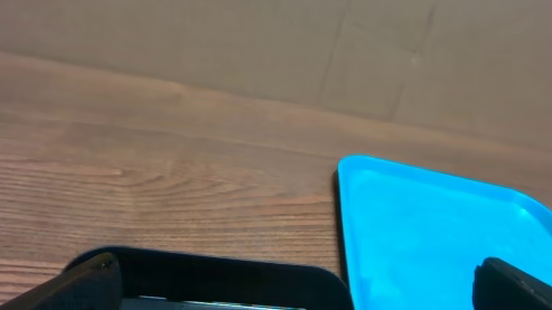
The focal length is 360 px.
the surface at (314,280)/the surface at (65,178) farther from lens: the surface at (65,178)
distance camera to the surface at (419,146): 59.1 cm
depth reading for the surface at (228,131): 49.4 cm
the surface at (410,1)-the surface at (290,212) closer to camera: the surface at (290,212)
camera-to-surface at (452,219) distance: 42.4 cm
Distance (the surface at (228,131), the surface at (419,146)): 31.7 cm
